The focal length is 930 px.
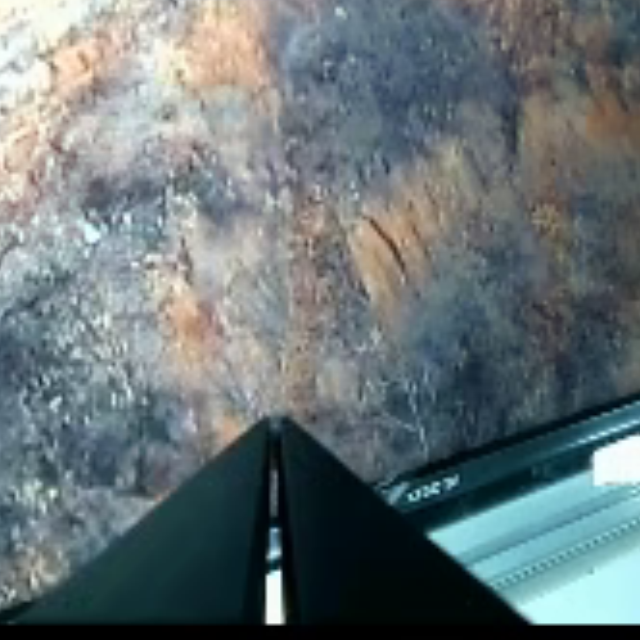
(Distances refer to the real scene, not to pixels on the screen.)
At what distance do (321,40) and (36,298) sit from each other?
136 mm

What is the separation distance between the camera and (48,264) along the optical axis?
0.952 ft

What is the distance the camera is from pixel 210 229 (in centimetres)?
31.7

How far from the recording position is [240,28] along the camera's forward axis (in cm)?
31.4

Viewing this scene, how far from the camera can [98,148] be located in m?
0.293

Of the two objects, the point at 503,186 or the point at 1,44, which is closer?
the point at 1,44

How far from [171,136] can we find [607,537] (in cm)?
28.9

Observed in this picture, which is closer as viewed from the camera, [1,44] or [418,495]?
[1,44]

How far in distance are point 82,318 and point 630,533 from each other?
11.72 inches

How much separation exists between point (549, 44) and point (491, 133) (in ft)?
0.150

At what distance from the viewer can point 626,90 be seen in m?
0.407

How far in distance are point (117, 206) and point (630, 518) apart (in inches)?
11.78

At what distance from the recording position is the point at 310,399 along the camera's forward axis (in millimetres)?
347

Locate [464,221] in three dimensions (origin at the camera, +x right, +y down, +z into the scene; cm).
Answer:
(5.7, -3.9, 37.3)

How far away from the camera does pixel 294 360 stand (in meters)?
0.342

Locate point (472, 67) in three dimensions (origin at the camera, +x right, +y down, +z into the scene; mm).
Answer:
(59, -98, 365)

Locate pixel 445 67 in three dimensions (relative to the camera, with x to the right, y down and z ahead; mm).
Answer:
(48, -97, 359)

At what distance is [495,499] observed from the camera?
16.31 inches

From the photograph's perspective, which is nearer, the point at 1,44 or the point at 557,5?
the point at 1,44

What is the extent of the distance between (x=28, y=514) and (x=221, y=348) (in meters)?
0.086

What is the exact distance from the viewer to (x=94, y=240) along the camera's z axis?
29.7cm
